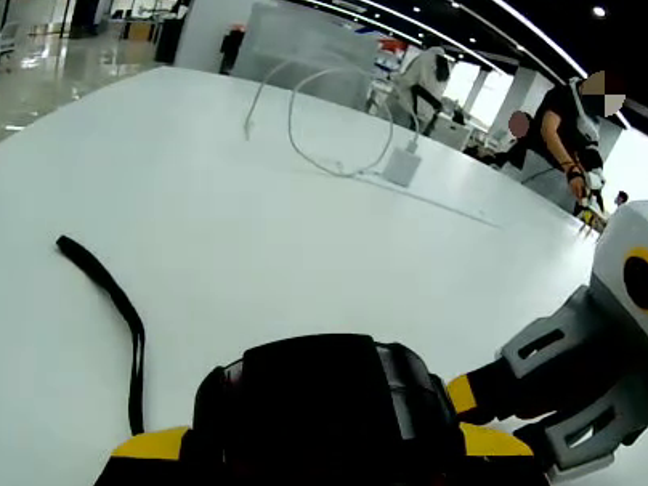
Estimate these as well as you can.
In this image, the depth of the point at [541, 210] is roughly 93.4 centimetres.
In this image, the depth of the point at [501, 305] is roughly 32.0 centimetres.
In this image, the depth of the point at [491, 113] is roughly 562.2 centimetres.
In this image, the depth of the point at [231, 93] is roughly 70.6 centimetres.
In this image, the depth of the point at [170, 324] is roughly 17.5 centimetres.
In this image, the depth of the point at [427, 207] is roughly 47.8 centimetres.
